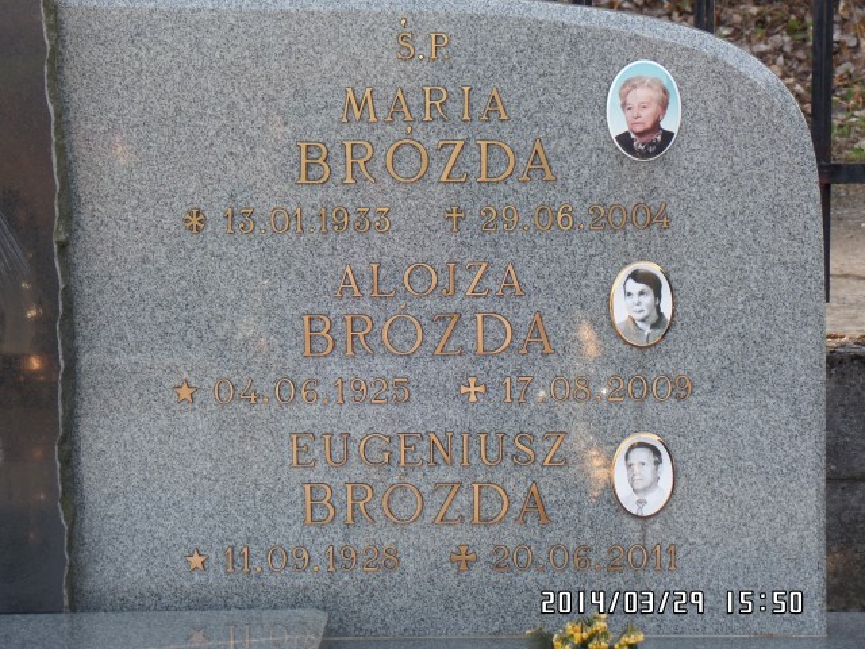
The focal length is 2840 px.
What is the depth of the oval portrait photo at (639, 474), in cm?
351.2
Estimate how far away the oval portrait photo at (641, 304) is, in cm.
347.3
